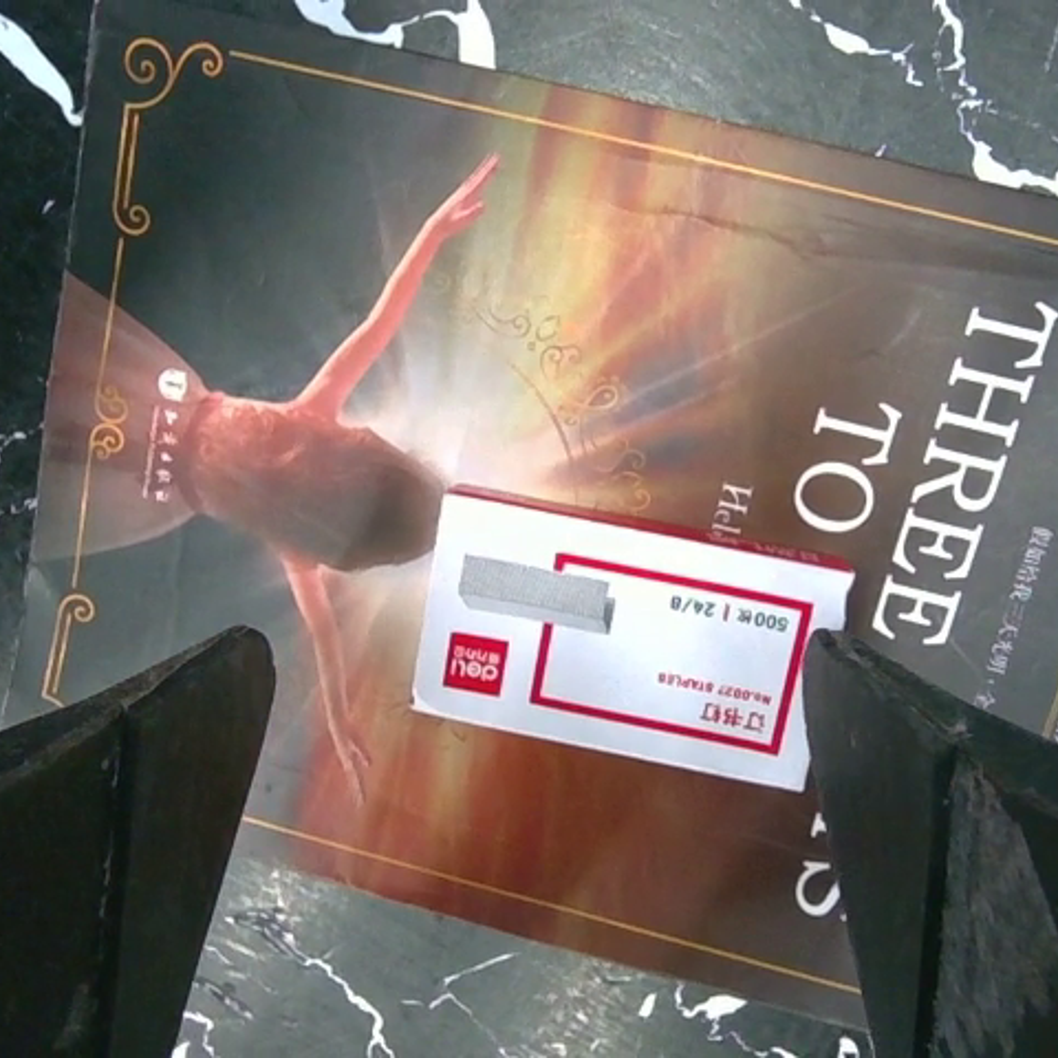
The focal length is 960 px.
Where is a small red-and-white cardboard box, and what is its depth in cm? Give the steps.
Position in the image: (616, 627)
Endpoints: (606, 751), (652, 524)
Apparent span = √((652 - 606)² + (751 - 524)²) = 232 px
Actual span ≈ 4.1 cm
Distance = focal length × actual span / apparent span = 960 × 4.1 / 232 = 17.0 cm
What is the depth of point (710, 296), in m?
0.157
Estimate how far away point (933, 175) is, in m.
0.150
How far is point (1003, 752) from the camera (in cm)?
9.3
